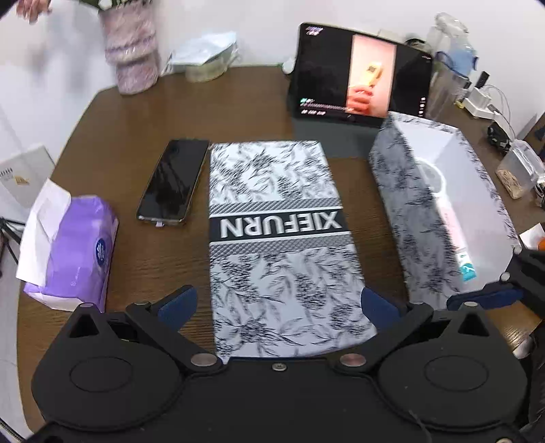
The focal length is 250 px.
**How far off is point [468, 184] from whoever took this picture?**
322 mm.

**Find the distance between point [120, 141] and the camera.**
Close to 418 mm.

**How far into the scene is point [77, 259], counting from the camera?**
Around 227 mm.

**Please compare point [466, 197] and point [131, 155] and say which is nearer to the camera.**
It's point [466, 197].

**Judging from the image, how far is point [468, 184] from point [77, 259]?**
Just about 574 mm.

